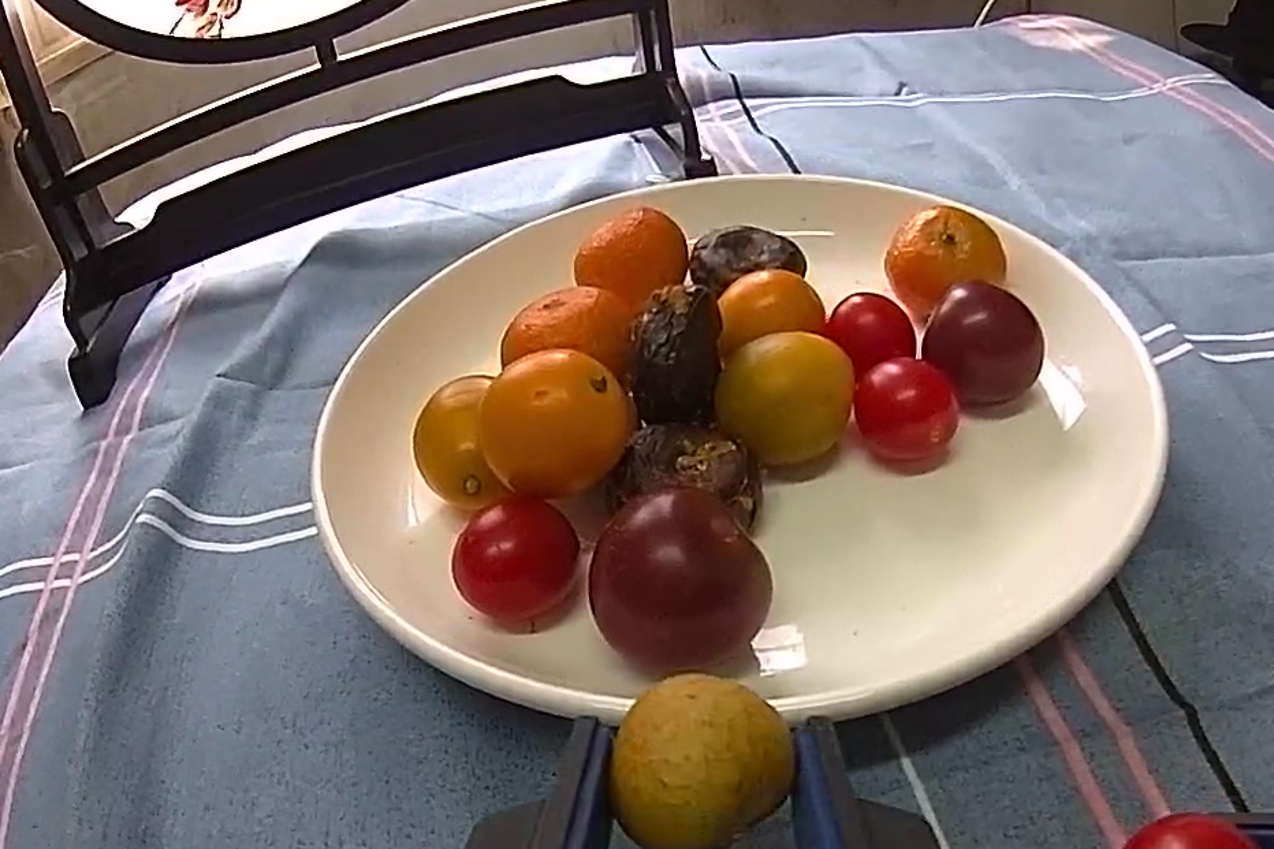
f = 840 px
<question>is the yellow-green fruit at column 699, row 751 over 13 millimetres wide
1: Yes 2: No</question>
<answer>1</answer>
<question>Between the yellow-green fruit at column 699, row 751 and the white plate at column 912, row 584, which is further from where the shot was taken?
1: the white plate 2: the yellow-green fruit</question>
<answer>1</answer>
